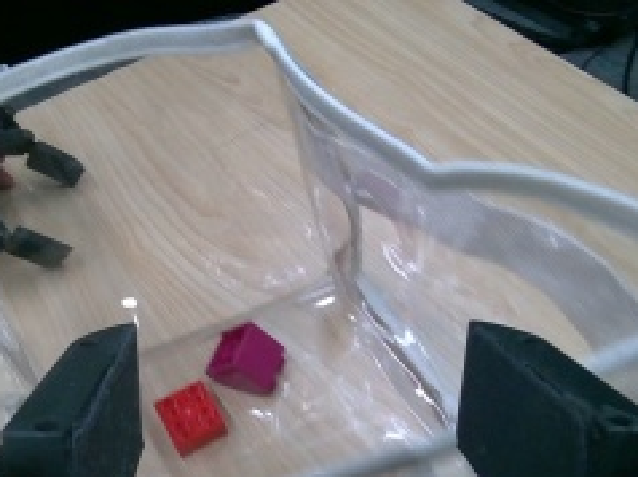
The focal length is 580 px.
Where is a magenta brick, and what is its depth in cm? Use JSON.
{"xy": [247, 357], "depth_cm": 33.7}
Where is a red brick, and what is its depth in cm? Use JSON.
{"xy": [194, 416], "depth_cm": 32.8}
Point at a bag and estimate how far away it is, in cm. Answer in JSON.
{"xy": [52, 207], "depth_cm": 45.3}
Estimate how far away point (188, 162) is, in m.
0.470
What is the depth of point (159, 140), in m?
0.487
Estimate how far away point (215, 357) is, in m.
0.359
